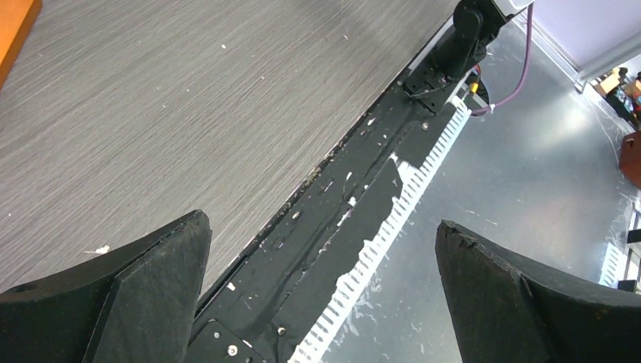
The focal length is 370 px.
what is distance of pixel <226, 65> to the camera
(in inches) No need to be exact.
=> 18 inches
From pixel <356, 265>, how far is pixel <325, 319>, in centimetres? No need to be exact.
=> 7 centimetres
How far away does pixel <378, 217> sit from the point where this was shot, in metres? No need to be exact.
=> 0.47 metres
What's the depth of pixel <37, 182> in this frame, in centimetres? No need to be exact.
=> 36 centimetres
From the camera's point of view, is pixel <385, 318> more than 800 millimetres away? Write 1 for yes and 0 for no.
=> 0
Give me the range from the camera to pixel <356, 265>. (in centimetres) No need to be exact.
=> 44 centimetres
